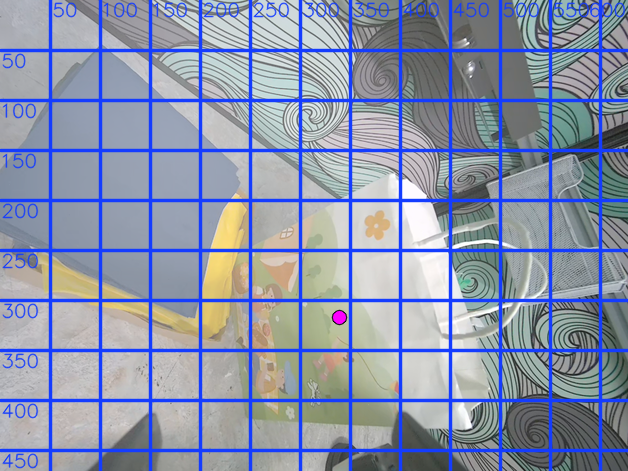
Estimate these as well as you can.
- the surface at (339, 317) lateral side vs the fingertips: right
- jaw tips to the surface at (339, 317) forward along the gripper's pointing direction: 17.7 centimetres
